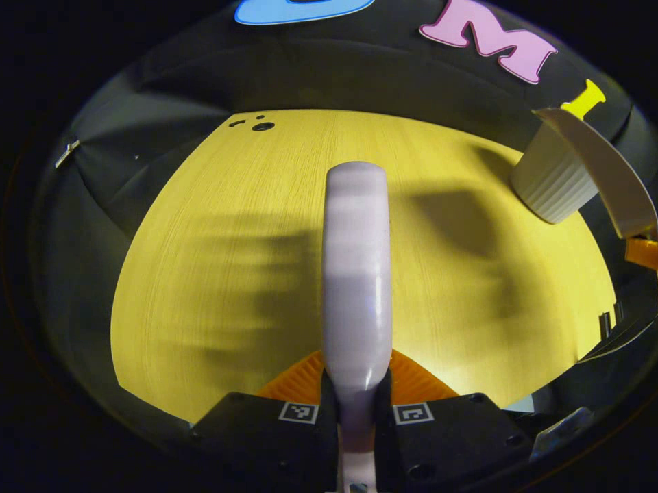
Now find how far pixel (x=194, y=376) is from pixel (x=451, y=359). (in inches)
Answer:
11.2
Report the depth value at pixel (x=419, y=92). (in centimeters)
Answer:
37.0
